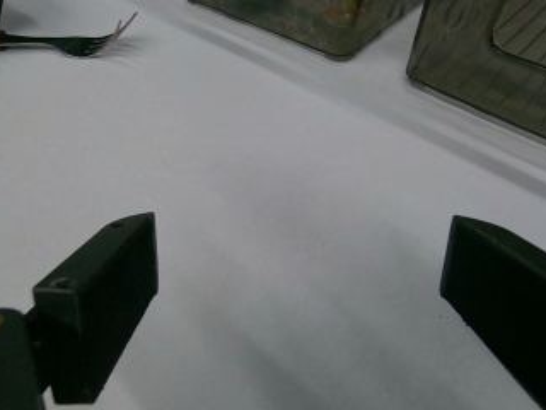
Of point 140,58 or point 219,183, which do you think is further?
point 140,58

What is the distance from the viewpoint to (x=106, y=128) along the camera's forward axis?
195 mm

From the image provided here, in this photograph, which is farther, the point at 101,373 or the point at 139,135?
the point at 139,135

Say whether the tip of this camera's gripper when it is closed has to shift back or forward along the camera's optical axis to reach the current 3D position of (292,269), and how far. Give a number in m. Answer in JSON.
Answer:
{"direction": "forward", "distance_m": 0.025}

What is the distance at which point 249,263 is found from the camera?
0.459 ft

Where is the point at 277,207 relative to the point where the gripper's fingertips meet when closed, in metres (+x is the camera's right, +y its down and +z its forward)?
(-0.004, -0.005, 0.042)

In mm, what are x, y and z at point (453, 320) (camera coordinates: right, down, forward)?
(58, 37, 121)

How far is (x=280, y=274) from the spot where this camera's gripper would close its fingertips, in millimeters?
30

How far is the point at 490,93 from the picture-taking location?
174 mm

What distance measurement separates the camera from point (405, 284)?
0.130 m

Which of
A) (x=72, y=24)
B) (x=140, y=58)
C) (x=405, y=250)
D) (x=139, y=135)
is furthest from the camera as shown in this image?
(x=72, y=24)

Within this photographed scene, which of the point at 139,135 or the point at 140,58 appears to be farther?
the point at 140,58

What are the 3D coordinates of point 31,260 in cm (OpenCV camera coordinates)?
(-9.9, 2.3, 14.9)

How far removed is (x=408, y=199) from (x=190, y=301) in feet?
0.309

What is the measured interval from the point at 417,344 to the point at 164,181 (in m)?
0.121

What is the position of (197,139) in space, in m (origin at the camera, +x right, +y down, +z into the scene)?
(-0.038, -0.033, 0.184)

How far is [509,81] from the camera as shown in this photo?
0.540 feet

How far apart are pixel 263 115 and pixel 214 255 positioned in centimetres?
8.3

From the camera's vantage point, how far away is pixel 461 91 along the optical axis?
0.598 feet

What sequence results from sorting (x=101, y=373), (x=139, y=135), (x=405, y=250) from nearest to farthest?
(x=101, y=373)
(x=405, y=250)
(x=139, y=135)

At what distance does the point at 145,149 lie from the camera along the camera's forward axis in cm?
18.3

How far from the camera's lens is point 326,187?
0.159 meters

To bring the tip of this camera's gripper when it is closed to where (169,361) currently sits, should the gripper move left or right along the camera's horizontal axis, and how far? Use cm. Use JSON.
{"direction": "left", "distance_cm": 4.0}

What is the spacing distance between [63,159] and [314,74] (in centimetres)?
14.0

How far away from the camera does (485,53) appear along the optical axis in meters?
0.164

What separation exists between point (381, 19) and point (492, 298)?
0.193m
